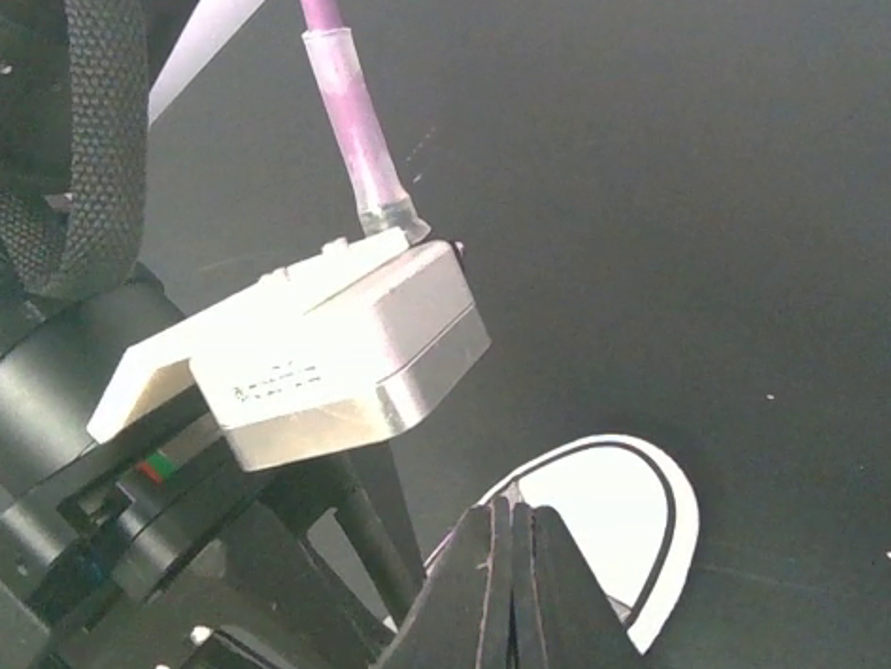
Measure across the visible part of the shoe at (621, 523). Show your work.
True size ≈ 7.5 cm
Edge pixels: (546, 455), (684, 580)
Size in the image = √((684 - 546)² + (580 - 455)²) = 186 px
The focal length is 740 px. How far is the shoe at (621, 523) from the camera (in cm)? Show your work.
Distance = focal length × true size / size in the image = 740 × 7.5 / 186 = 29.8 cm
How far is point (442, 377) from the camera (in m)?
0.133
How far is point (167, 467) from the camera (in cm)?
14.9
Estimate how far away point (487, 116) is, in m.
0.491
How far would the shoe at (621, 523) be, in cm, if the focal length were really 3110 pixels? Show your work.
Distance = focal length × true size / size in the image = 3110 × 7.5 / 186 = 125.4 cm
